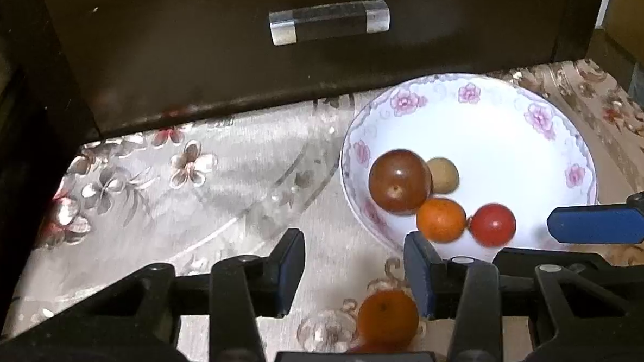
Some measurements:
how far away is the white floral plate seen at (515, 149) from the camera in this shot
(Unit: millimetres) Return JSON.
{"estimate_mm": 302}

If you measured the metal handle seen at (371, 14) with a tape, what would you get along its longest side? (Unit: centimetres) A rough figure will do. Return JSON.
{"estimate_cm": 9}

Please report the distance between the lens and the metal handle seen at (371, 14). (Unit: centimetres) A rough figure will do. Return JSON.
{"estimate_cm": 29}

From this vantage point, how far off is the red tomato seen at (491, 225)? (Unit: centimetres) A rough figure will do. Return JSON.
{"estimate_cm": 23}

